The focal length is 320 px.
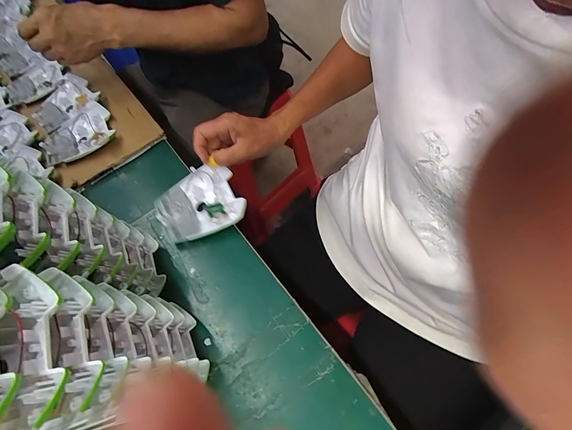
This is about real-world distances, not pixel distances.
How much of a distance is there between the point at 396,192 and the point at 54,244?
13.45 inches

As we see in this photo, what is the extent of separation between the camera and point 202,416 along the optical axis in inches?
12.74

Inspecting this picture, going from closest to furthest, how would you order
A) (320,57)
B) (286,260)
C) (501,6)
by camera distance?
(501,6) → (286,260) → (320,57)

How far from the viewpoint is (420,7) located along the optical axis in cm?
22.5

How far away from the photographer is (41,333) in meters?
0.20

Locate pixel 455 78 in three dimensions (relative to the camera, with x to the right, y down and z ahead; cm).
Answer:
(12.2, -9.8, 22.9)

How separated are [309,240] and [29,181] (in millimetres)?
416

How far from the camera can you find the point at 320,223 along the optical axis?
20.85 inches

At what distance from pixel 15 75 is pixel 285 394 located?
2.609 ft

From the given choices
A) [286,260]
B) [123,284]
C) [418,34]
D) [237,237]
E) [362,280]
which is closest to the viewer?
[418,34]

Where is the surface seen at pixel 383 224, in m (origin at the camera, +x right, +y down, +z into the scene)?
(0.127, 0.012, 0.412)

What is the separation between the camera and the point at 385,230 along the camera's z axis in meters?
0.41

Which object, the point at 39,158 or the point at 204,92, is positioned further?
the point at 204,92

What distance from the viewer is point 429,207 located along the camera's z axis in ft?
1.11

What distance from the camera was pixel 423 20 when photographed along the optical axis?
227 mm

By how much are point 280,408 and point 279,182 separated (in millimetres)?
851

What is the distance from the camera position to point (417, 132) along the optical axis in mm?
272

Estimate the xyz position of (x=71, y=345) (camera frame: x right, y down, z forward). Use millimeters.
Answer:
(-145, 88, 215)

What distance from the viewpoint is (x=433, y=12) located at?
219 mm

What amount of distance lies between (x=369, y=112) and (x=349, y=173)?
1013 millimetres

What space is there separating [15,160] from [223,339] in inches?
17.15

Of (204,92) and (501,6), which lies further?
(204,92)

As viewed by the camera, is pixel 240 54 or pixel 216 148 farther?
pixel 240 54
